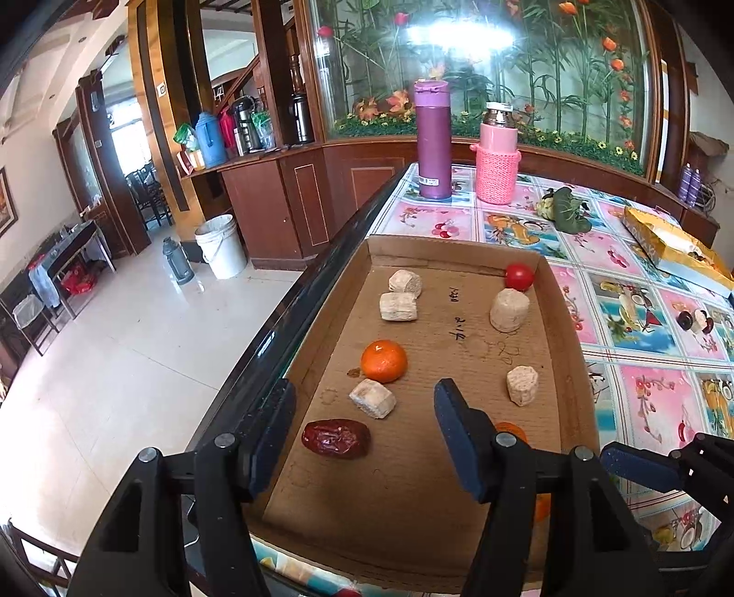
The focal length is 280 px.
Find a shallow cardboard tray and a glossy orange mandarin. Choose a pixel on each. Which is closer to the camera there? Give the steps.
Shallow cardboard tray: at (567, 368), depth ≈ 17.8 cm
Glossy orange mandarin: at (384, 361), depth ≈ 20.0 cm
Depths: 17.8 < 20.0
Closer: shallow cardboard tray
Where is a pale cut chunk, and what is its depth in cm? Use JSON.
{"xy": [373, 398], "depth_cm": 17.6}
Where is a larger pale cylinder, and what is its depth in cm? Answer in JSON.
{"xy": [508, 310], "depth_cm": 21.9}
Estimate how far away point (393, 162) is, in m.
1.249
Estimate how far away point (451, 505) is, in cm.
13.8
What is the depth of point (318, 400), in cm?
20.8
